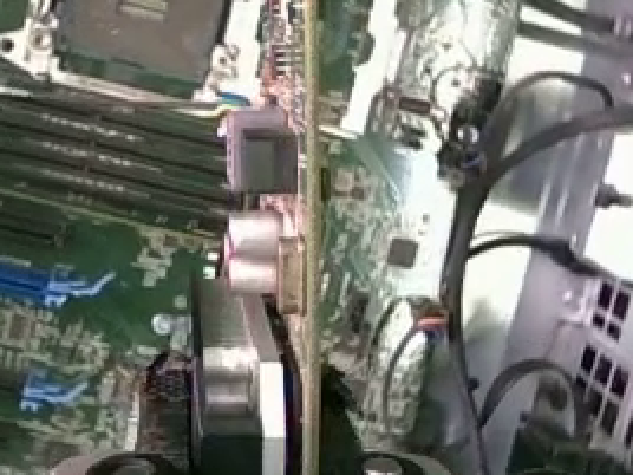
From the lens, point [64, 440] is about 36.9cm away.
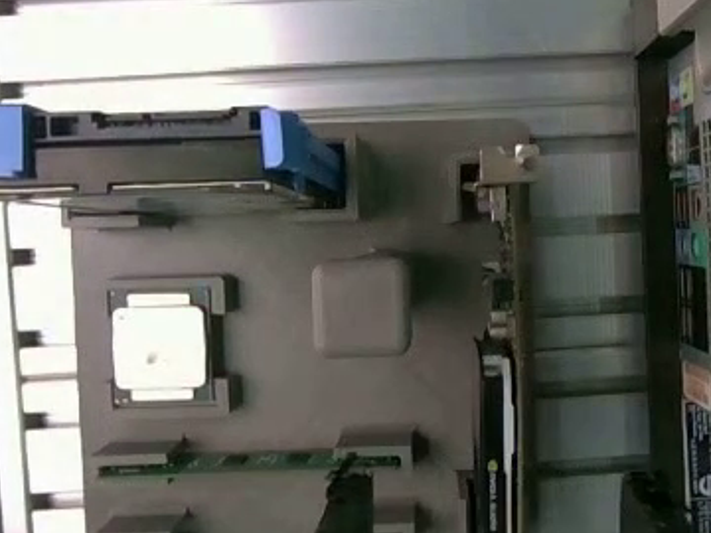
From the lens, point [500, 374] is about 29.6cm away.
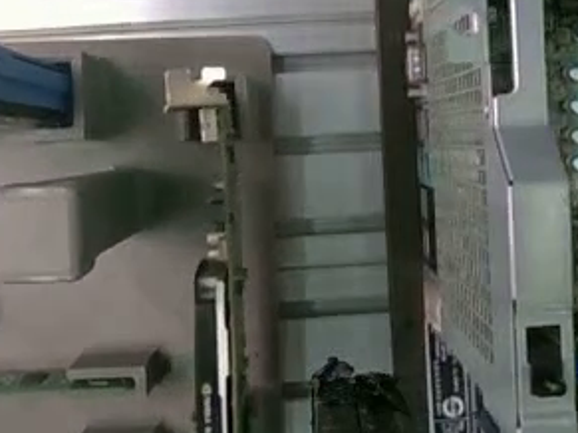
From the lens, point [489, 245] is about 23.7cm away.
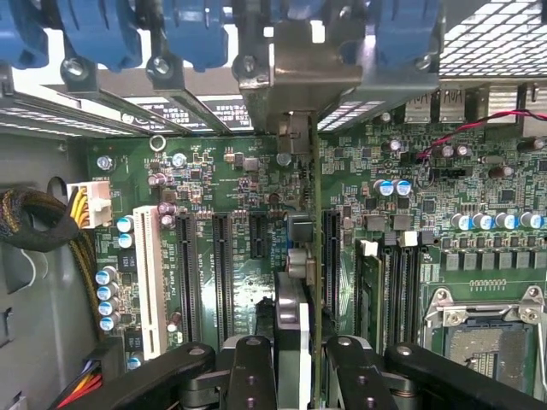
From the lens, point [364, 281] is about 18.9cm away.
